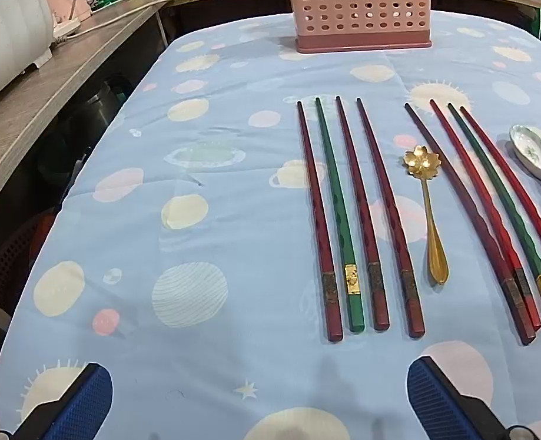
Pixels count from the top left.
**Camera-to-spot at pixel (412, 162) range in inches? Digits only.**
9.9

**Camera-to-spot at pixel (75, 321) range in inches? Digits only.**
8.0

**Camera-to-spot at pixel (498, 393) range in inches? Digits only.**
5.5

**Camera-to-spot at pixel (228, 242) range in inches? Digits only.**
9.1

